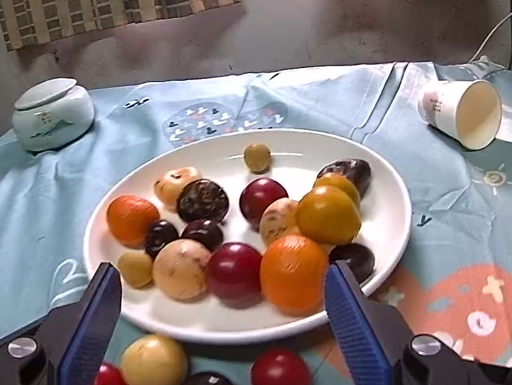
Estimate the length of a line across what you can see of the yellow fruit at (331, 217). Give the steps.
Actual size ≈ 4.2 cm
Opposite edges: (300, 200), (358, 231)
Size in the image = sqrt((358 - 300)^2 + (231 - 200)^2) = 66 px
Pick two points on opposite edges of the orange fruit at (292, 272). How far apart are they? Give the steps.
Actual size ≈ 4.8 cm
Opposite edges: (285, 313), (300, 234)
Size in the image = sqrt((300 - 285)^2 + (313 - 234)^2) = 80 px
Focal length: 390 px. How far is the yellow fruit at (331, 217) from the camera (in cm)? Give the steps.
Depth = focal length * actual size / size in the image = 390 * 4.2 / 66 = 24.8 cm
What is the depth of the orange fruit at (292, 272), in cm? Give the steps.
Depth = focal length * actual size / size in the image = 390 * 4.8 / 80 = 23.4 cm
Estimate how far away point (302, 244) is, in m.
0.22
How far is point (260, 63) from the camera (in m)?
1.12
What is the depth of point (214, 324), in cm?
23.5
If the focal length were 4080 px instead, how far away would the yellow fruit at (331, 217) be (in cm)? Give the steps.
Depth = focal length * actual size / size in the image = 4080 * 4.2 / 66 = 259.6 cm
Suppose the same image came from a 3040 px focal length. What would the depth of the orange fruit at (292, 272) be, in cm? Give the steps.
Depth = focal length * actual size / size in the image = 3040 * 4.8 / 80 = 182.4 cm
